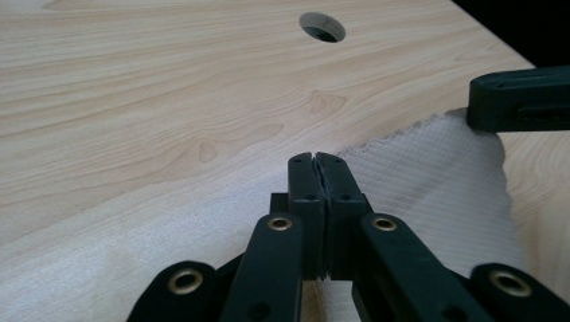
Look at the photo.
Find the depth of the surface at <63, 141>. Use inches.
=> about 6.5 in
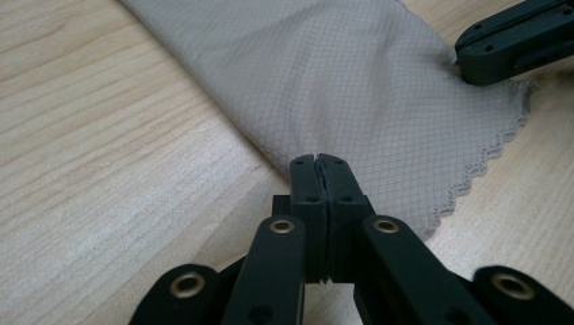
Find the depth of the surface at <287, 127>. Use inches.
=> about 4.3 in
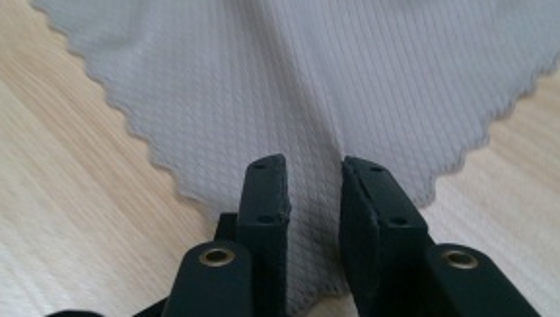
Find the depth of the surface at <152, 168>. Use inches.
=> about 5.0 in
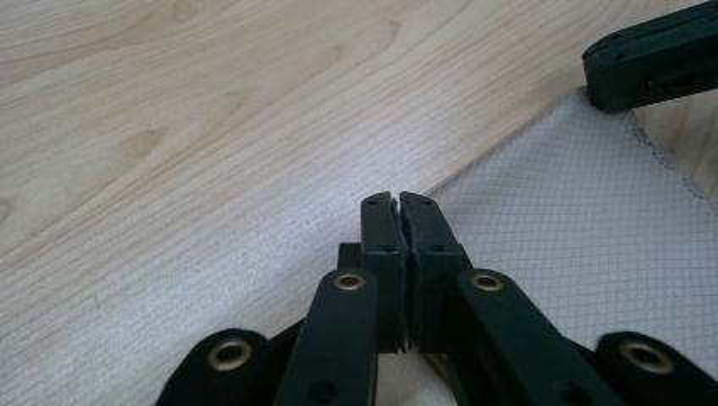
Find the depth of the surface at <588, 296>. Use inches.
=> about 4.2 in
